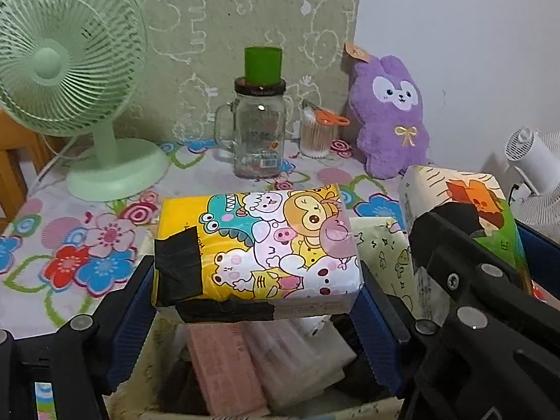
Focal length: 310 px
> Does the yellow cartoon-animal tissue pack seen at (258, 254) fail to be farther from the camera than the purple plush rabbit seen at (385, 98)?
[1] no
[2] yes
[2]
> If the purple plush rabbit seen at (385, 98) is tapped gently on its right side as the camera sees it, so it shifts a bit, are the yellow cartoon-animal tissue pack seen at (258, 254) and the purple plush rabbit seen at (385, 98) closer together or further apart afterwards?
[1] further apart
[2] closer together
[2]
> Loading items starting from the right side of the image, is the purple plush rabbit seen at (385, 98) loaded before or after the green lid seen at (263, 61)?
[1] after
[2] before
[2]
> At the same range, which of the purple plush rabbit seen at (385, 98) or the green lid seen at (263, 61) would return fewer points to a depth camera?
[1] the green lid
[2] the purple plush rabbit
[1]
> If the camera were focused on the yellow cartoon-animal tissue pack seen at (258, 254), would switching to the purple plush rabbit seen at (385, 98) mean focusing farther away?
[1] yes
[2] no
[1]
